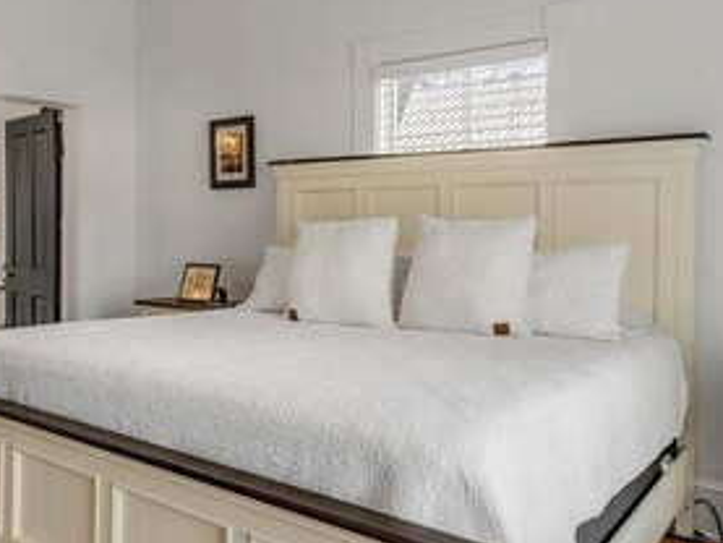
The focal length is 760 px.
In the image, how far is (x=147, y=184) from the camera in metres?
5.18

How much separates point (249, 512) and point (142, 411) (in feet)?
1.53

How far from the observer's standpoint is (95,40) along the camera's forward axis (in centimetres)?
485

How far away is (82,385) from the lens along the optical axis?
84.0 inches

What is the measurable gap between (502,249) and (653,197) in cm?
69

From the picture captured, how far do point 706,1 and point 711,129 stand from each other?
513 millimetres

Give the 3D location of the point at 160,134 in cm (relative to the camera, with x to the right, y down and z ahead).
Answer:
(-140, -95, 507)

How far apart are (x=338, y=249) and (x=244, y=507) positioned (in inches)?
69.9

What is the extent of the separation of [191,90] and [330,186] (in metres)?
1.41

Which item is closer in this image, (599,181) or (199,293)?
(599,181)

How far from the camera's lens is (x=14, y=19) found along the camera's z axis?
430cm

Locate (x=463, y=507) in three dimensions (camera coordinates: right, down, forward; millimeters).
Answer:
(175, 440, 1527)

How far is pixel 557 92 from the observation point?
362 centimetres

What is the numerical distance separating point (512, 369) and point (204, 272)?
9.16 ft

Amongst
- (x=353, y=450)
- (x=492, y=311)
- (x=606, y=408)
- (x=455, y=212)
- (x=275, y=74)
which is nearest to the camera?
(x=353, y=450)

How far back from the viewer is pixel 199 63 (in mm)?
4838

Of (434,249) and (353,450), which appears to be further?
(434,249)

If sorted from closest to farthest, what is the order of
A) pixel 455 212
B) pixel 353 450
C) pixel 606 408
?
pixel 353 450 → pixel 606 408 → pixel 455 212

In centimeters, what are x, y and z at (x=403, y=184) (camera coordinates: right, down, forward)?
(18, -45, 390)

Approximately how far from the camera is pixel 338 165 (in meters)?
4.12

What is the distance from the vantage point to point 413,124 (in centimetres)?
405

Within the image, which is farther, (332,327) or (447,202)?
(447,202)

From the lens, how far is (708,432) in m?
3.40
